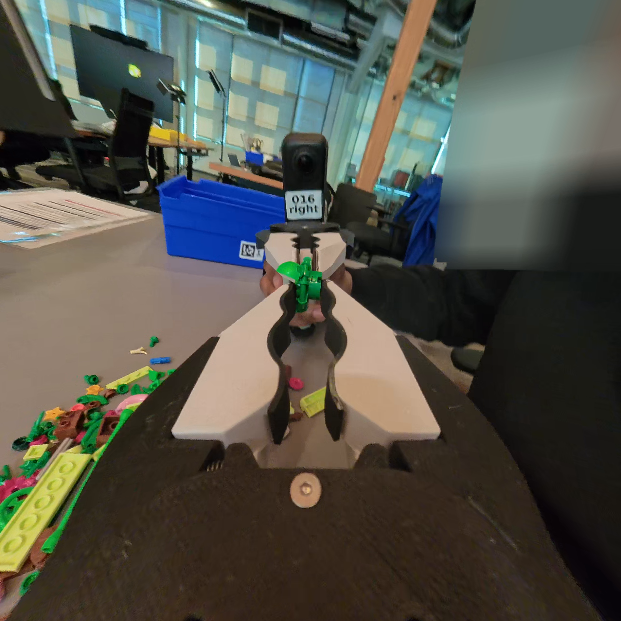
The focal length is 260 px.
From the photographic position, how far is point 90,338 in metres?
0.241

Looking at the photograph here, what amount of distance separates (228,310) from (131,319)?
104 mm

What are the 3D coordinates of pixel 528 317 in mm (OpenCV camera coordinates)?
(220, 6, 266)

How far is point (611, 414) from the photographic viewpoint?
0.187 m

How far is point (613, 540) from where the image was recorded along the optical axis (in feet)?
0.531

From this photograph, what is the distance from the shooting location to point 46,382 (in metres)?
0.195

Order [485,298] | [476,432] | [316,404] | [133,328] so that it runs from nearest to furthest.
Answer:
[476,432] → [316,404] → [133,328] → [485,298]

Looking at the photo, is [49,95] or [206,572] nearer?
[206,572]

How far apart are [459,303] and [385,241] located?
1.797 meters

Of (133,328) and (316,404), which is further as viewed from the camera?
(133,328)

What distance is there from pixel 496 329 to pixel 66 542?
361mm

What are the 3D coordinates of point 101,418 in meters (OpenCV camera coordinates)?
(-0.139, 0.072, 0.175)

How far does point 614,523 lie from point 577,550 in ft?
0.114

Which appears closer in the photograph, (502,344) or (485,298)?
(502,344)

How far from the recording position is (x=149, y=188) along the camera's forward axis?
7.150 ft

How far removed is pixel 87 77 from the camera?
4.141m

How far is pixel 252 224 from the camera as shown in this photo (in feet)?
1.406

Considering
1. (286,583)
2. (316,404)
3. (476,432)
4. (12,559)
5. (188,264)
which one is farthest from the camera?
(188,264)

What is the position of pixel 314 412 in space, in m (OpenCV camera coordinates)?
(0.003, 0.088, 0.228)

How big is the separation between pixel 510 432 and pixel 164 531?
29.2 cm

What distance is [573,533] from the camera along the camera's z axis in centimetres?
18.2

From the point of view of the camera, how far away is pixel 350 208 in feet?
8.539

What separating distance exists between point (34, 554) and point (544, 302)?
391 mm
